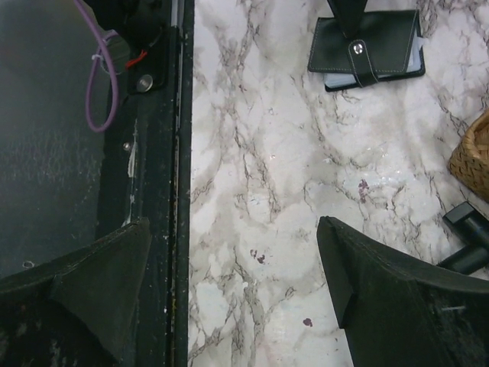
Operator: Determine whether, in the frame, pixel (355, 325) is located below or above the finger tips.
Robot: In the frame, pixel (355, 325) is below the finger tips.
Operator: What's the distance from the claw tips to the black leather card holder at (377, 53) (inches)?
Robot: The distance separating the black leather card holder at (377, 53) from the fingertips is 10.6 inches.
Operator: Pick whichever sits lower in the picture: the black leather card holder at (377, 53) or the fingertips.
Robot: The fingertips are lower in the picture.
